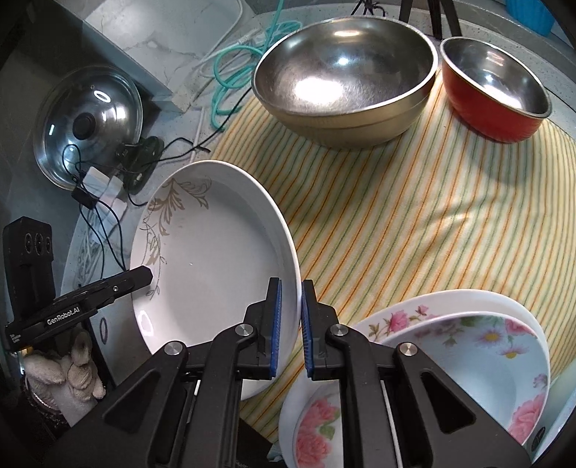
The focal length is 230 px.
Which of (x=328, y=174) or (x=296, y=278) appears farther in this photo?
(x=328, y=174)

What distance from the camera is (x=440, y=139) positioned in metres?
0.143

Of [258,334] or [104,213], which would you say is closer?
[258,334]

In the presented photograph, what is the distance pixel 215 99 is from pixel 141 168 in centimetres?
19.9

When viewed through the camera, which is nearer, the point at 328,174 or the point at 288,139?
the point at 328,174

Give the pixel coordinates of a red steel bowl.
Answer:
[496,94]

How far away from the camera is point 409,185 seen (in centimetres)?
14.6

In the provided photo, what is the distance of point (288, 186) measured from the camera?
0.625 feet

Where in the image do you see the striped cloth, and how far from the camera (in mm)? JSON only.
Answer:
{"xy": [415, 223], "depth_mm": 139}

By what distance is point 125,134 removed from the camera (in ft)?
1.273

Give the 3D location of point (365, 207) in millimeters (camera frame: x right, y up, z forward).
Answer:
(56, 19, 157)

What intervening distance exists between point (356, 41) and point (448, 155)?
130mm

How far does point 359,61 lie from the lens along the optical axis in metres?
0.152

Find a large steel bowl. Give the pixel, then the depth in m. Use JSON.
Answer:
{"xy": [345, 79], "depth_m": 0.165}

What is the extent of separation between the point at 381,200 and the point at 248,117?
0.177m

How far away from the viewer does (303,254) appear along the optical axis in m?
0.169

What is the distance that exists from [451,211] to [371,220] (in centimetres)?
6.2

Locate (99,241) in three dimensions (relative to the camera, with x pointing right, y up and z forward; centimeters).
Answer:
(-42.6, -2.0, 38.2)

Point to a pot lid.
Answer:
(87, 124)

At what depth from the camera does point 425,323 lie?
3.60 inches

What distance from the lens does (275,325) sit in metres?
0.082
